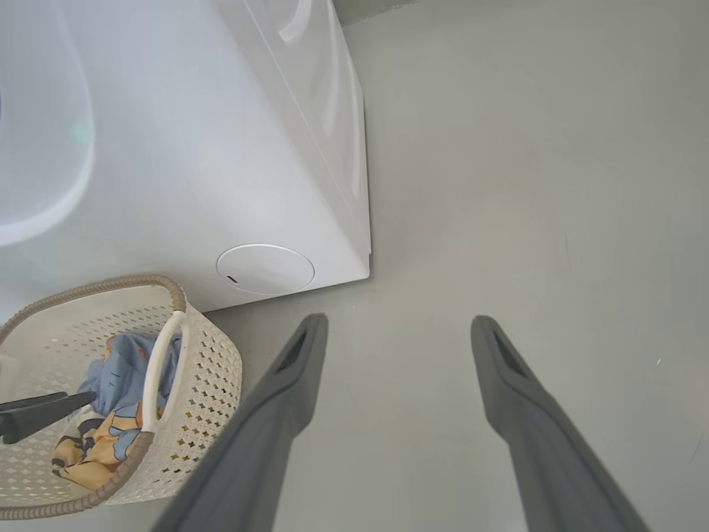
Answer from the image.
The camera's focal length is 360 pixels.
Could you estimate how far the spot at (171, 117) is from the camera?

24.6 centimeters

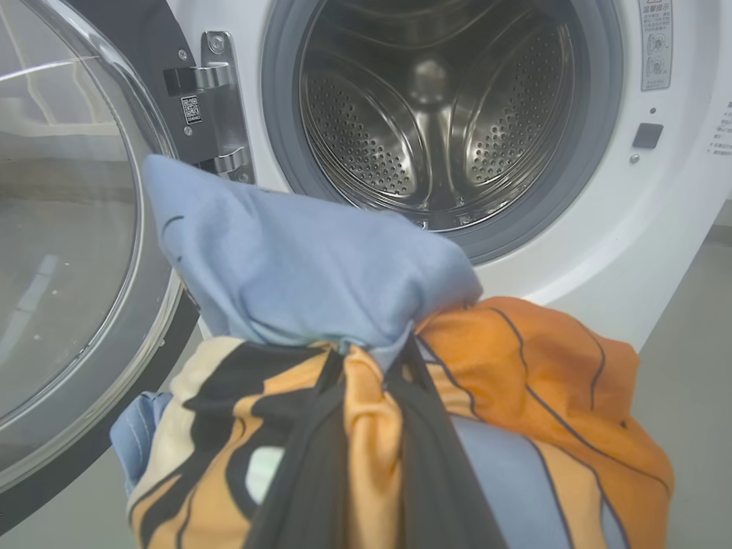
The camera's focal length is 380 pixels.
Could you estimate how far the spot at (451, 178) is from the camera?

41.0 centimeters

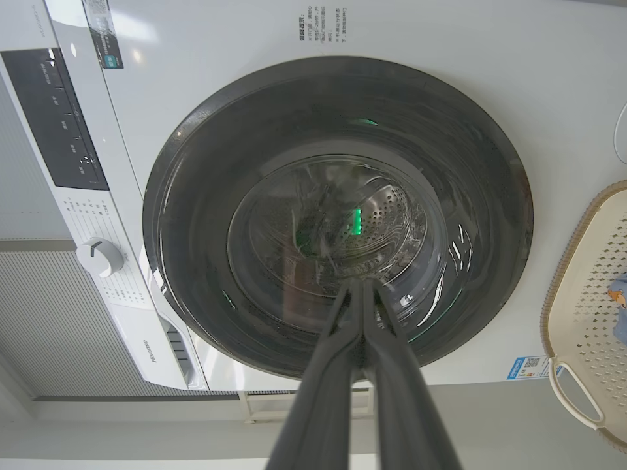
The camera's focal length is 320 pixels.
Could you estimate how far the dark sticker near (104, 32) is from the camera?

31.0 centimeters

